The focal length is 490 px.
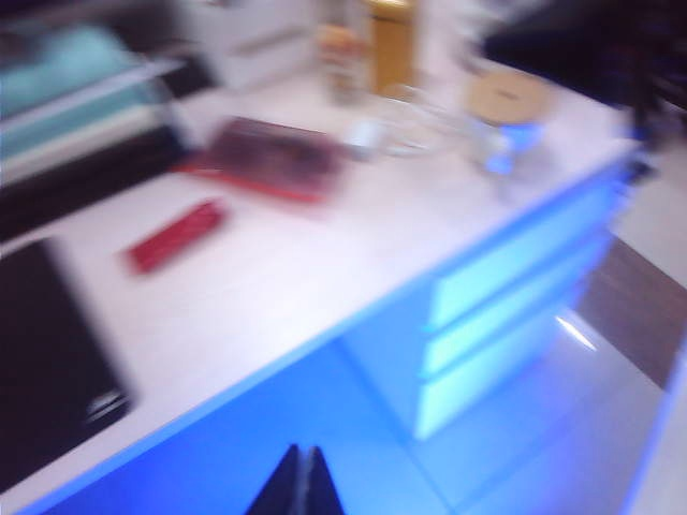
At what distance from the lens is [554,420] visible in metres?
1.23

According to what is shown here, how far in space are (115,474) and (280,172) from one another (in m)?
0.98

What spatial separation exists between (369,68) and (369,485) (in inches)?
36.48

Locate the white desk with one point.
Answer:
(269, 291)

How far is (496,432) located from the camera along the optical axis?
121.5 centimetres

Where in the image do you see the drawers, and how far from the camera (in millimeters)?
(505, 323), 889 millimeters

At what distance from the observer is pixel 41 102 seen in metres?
0.58

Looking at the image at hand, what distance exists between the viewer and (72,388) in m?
0.47

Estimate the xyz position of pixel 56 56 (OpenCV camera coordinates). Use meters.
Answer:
(-0.384, -0.263, 0.633)

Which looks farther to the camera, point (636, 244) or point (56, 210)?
point (636, 244)

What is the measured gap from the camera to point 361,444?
120.7 cm

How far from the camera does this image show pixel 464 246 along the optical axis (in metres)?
0.56

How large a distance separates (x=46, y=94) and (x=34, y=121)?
47 millimetres

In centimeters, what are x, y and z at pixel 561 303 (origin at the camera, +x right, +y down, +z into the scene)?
(43.6, 9.2, 102.0)

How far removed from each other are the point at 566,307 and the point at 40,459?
38.66 inches

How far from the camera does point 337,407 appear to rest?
1.26m

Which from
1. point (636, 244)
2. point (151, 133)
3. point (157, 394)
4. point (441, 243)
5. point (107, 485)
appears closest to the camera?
point (157, 394)

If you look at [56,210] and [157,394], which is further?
[56,210]

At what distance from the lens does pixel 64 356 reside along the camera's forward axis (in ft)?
1.61
